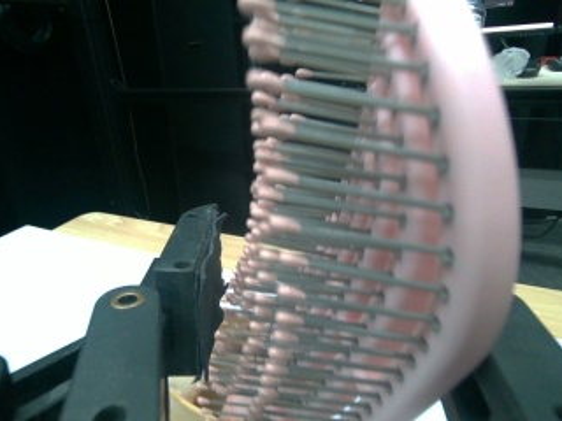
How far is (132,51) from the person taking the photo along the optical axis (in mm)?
1191

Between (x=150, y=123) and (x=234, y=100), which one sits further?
(x=150, y=123)

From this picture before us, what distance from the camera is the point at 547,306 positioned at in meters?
0.343

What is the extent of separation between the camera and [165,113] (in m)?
1.408

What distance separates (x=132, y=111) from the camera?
128.6cm

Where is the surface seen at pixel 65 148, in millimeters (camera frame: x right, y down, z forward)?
(-718, -209, 1221)

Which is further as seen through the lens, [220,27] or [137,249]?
[220,27]

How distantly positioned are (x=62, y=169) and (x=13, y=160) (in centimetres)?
15.7

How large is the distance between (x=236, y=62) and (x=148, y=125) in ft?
1.279

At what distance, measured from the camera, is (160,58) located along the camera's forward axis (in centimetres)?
127.9

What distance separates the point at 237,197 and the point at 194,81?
1.536 ft

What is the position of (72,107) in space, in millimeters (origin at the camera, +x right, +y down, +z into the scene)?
(-692, -342, 1219)

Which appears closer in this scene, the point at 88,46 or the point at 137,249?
the point at 137,249

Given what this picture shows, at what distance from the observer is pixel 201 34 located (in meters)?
1.294

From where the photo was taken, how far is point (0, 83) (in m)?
1.025

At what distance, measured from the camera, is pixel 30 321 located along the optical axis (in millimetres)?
313

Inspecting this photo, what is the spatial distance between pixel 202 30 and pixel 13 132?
2.259 ft

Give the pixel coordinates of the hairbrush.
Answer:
(453,200)
